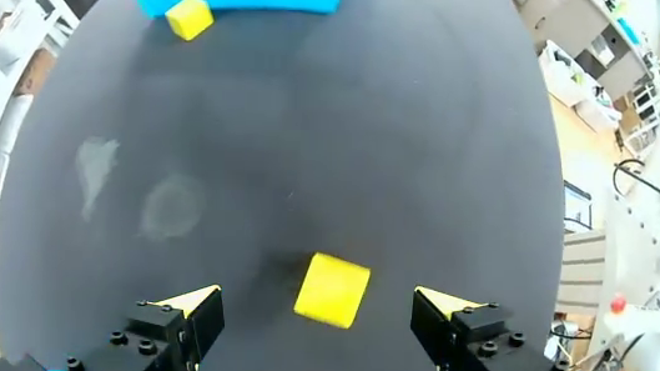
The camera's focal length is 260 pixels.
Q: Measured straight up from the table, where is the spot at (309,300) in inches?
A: 1.2 in
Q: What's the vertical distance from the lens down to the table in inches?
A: 6.4 in
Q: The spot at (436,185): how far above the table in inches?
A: 0.0 in
